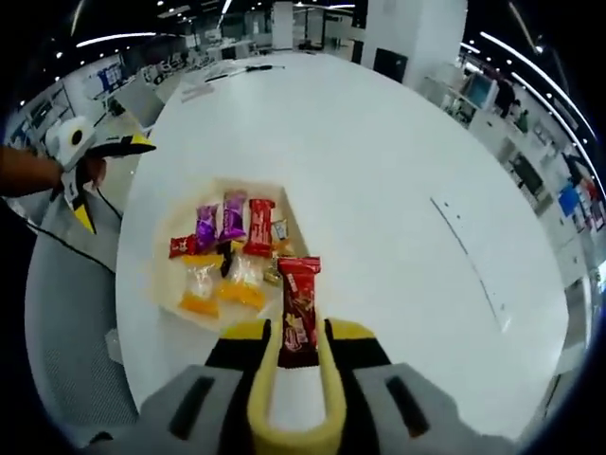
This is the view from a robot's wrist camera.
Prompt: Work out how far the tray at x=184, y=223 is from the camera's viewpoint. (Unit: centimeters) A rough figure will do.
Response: ~26 centimeters

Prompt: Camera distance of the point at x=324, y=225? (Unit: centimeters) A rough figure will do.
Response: ~28 centimeters

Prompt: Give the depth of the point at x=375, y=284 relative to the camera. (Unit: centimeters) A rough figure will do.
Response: ~23 centimeters

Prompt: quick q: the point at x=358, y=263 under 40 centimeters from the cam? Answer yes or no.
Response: yes

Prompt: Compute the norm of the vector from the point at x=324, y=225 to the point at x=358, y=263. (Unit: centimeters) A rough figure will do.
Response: ~7 centimeters

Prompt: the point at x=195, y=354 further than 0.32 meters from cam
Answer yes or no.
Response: no

